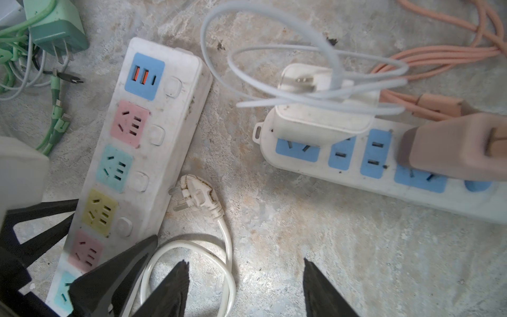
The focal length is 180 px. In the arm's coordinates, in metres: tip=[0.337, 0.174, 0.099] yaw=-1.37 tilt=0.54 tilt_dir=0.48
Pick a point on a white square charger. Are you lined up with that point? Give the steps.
White square charger: at (315, 123)
Spot straight below the gripper: (256, 228)
Gap right in the image ~ 0.039 m
Gap up in the image ~ 0.071 m
Image right, in the arm's axes = (cos(yaw), sin(yaw)) = (cos(-1.37), sin(-1.37)) = (0.199, -0.980)
Image up, in the arm's axes = (-sin(yaw), cos(yaw)) = (0.980, 0.199)
Move = gap right * image right + gap up * image up = 0.039 * (0.199, -0.980) + 0.071 * (0.980, 0.199) = (0.077, -0.024) m
Target = tip + move = (0.337, 0.174) + (0.077, -0.024) = (0.414, 0.150) m
Distance to move = sqrt(0.077**2 + (-0.024)**2) = 0.081 m
Lined up (within 0.02 m)? 0.081 >= 0.02, so no
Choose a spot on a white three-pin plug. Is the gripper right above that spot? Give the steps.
White three-pin plug: at (198, 193)
Spot straight below the gripper: (256, 228)
Gap right in the image ~ -0.056 m
Gap up in the image ~ 0.033 m
Image right, in the arm's axes = (cos(yaw), sin(yaw)) = (cos(-1.37), sin(-1.37)) = (0.199, -0.980)
Image up, in the arm's axes = (-sin(yaw), cos(yaw)) = (0.980, 0.199)
Move = gap right * image right + gap up * image up = -0.056 * (0.199, -0.980) + 0.033 * (0.980, 0.199) = (0.021, 0.061) m
Target = tip + move = (0.337, 0.174) + (0.021, 0.061) = (0.358, 0.235) m
Distance to move = sqrt(0.021**2 + 0.061**2) = 0.065 m
Lined up (within 0.02 m)? 0.065 >= 0.02, so no
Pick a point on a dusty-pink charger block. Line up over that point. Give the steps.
Dusty-pink charger block: at (453, 148)
Spot straight below the gripper: (256, 228)
Gap right in the image ~ 0.111 m
Gap up in the image ~ 0.060 m
Image right, in the arm's axes = (cos(yaw), sin(yaw)) = (cos(-1.37), sin(-1.37)) = (0.199, -0.980)
Image up, in the arm's axes = (-sin(yaw), cos(yaw)) = (0.980, 0.199)
Move = gap right * image right + gap up * image up = 0.111 * (0.199, -0.980) + 0.060 * (0.980, 0.199) = (0.081, -0.097) m
Target = tip + move = (0.337, 0.174) + (0.081, -0.097) = (0.418, 0.077) m
Distance to move = sqrt(0.081**2 + (-0.097)**2) = 0.126 m
Lined up already (within 0.02 m)? 0.126 >= 0.02, so no
